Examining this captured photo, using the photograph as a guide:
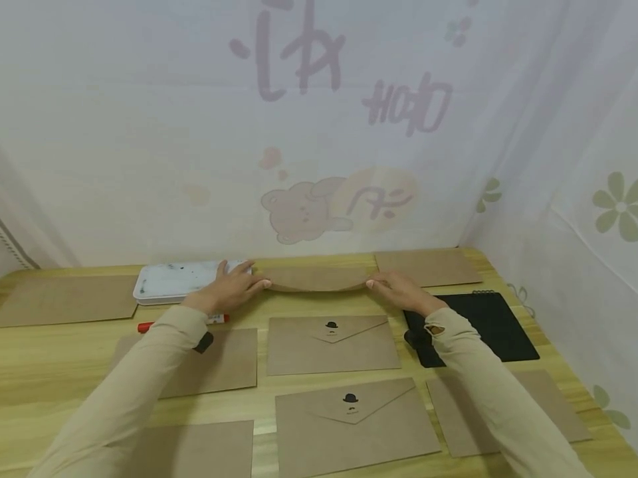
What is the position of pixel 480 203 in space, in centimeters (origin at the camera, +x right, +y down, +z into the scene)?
(34.5, -8.5, 65.3)

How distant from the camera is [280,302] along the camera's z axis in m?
0.586

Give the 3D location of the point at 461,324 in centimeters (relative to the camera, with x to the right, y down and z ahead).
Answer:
(20.8, 13.8, 44.9)

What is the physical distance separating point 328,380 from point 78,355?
1.250 feet

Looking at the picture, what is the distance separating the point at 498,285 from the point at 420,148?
374 millimetres

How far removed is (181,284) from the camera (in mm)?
575

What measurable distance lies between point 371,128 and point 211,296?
1.271 feet

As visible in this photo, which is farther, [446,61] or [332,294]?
[332,294]

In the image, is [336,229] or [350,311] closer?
[350,311]

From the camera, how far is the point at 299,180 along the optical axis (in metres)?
0.541

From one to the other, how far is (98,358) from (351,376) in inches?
15.25

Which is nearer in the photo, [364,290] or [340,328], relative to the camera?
[340,328]

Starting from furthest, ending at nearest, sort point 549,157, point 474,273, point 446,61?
point 474,273 → point 549,157 → point 446,61

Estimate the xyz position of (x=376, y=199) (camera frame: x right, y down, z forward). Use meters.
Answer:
(0.114, -0.087, 0.608)

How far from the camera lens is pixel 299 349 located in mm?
526

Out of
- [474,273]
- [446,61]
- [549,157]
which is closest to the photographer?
[446,61]

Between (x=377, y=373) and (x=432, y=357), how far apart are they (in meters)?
0.100

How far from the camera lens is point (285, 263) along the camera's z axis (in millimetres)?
676

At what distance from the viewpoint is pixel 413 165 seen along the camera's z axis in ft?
1.846

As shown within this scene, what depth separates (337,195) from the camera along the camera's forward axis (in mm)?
588

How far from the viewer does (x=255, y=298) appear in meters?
0.585

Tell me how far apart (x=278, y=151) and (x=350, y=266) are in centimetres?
31.6

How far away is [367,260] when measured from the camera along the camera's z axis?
0.700 metres
